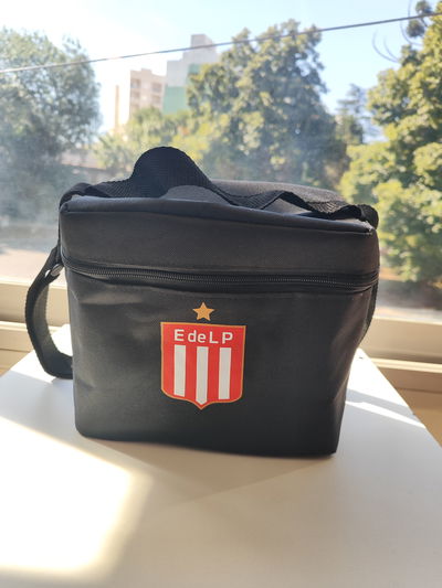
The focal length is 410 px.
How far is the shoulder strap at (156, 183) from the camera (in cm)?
41.4
